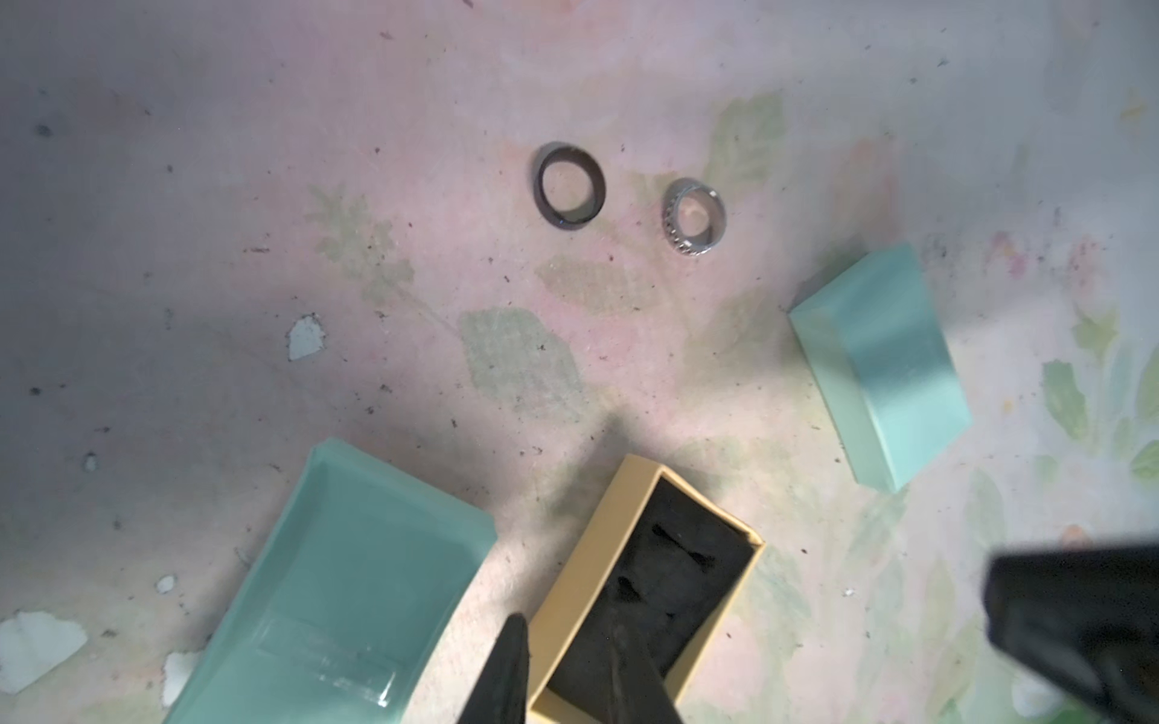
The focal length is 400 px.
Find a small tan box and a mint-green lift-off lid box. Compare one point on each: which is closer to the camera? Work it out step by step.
Small tan box: at (553, 627), depth ≈ 12.6 cm
Mint-green lift-off lid box: at (867, 327), depth ≈ 15.1 cm
Depths: 12.6 < 15.1
Answer: small tan box
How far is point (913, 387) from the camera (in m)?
0.158
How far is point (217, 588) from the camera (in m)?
0.112
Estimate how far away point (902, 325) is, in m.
0.156
